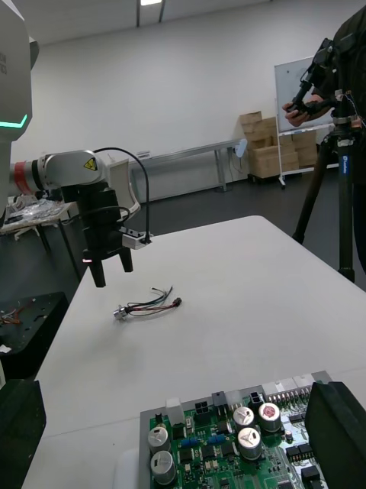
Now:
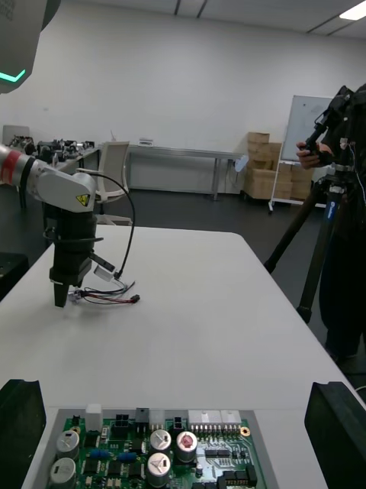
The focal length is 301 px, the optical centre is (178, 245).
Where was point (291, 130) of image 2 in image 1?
[281, 100]
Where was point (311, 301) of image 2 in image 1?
[350, 261]
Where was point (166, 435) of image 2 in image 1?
[248, 411]
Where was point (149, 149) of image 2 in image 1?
[148, 161]
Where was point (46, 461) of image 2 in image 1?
[144, 459]
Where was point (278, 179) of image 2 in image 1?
[282, 153]
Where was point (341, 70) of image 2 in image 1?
[315, 26]
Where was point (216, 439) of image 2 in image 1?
[297, 405]
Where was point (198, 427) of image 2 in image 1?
[276, 397]
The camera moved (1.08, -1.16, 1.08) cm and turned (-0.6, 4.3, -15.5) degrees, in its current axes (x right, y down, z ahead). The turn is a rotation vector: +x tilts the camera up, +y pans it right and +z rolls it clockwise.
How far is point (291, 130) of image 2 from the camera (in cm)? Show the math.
Same point in image 1: (281, 100)
Lens distortion: small
With the camera's turn undone = (281, 100) rotated by (0.6, -4.3, 15.5) degrees = (291, 129)
Shift in y = 129 - 130 = -1 px, too small to triangulate
Depth by eye ≈ 434.9 cm
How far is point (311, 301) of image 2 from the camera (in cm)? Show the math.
Same point in image 1: (350, 261)
Lens distortion: small
With the camera's turn undone = (350, 261) rotated by (0.6, -4.3, 15.5) degrees = (312, 298)
Shift in y = 298 - 301 = -3 px, too small to triangulate
Depth by eye ≈ 102.2 cm
